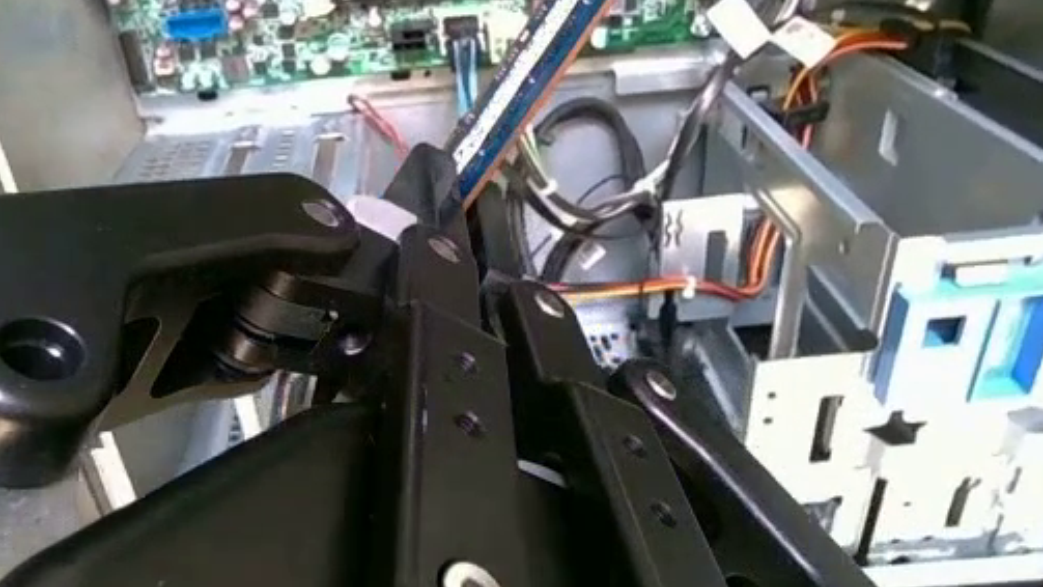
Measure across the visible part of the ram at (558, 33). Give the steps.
Real size ≈ 1.0 cm
Edge pixels: (534, 16), (580, 48)
Size in the image = √((580 − 534)² + (48 − 16)²) = 56 px
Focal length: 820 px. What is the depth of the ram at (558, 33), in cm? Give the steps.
Distance = focal length × real size ÷ size in the image = 820 × 1.0 ÷ 56 = 14.6 cm
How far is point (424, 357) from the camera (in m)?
0.09
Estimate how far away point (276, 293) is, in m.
0.10
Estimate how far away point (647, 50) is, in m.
0.35
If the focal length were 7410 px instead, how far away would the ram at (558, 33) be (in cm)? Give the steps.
Distance = focal length × real size ÷ size in the image = 7410 × 1.0 ÷ 56 = 132.3 cm
